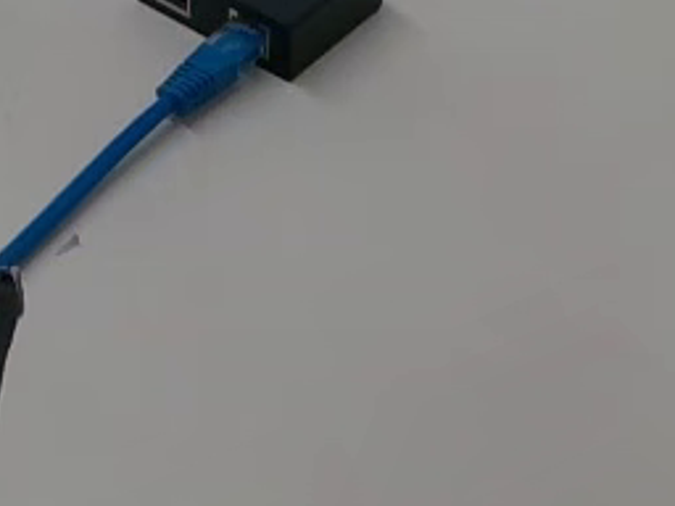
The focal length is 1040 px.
Query: Out of the point at <193, 96> and the point at <14, 278>, which one is the farther away?
Result: The point at <193, 96>.
Query: Calculate the distance from the point at <468, 235> to the point at <11, 183>. Round it.
Result: 0.10 meters.
Query: Find the depth of the point at <468, 235>. Round it.
Result: 0.23 meters.
Query: Judge whether the point at <11, 183> lies more than 0.5 meters away from the camera.
Result: No.
Query: In three-dimensional space, how far apart are the point at <275, 6> and the point at <172, 243>? Round it.
Result: 0.07 meters.
